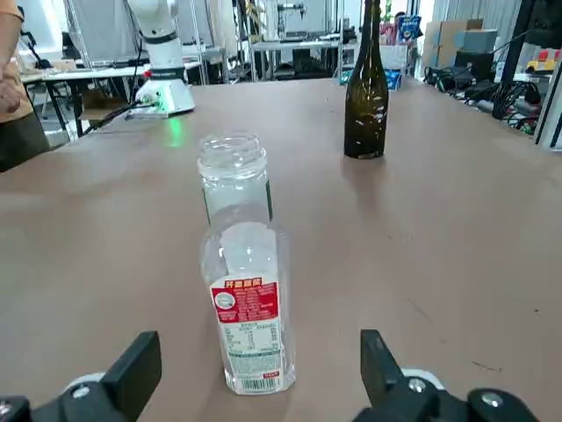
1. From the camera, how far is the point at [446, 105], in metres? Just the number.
1.113
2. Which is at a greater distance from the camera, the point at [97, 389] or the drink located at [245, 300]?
drink located at [245, 300]
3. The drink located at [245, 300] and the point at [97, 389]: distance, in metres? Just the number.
0.122
